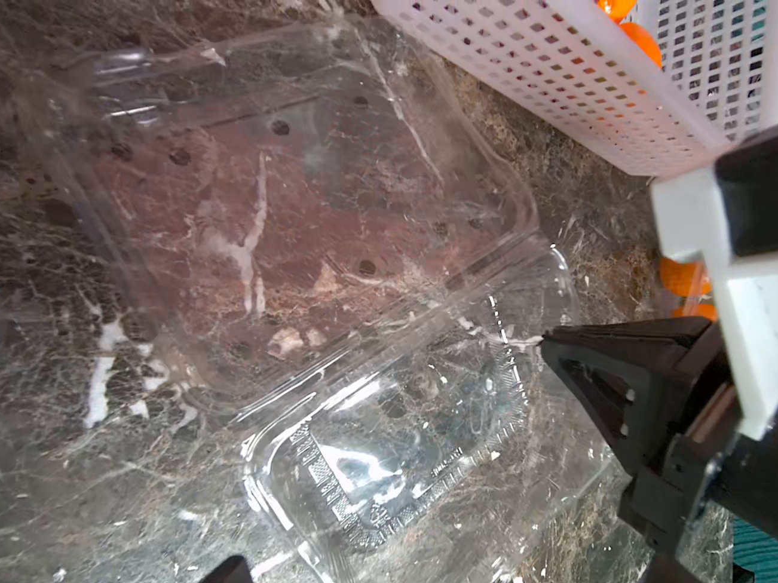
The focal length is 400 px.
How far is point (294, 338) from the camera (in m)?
0.200
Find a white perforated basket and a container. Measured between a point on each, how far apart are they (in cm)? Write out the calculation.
White perforated basket: pixel (552, 53), depth ~ 21.0 cm
Container: pixel (313, 225), depth ~ 20.4 cm
Offset in the image plane ~ 15.0 cm
Depth offset = 21.0 - 20.4 = 0.6 cm
Straight-line distance = sqrt(offset in the image plane**2 + depth offset**2) = sqrt(15.0**2 + 0.6**2) = 15.0 cm
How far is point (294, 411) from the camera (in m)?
0.201
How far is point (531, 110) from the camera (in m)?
0.287
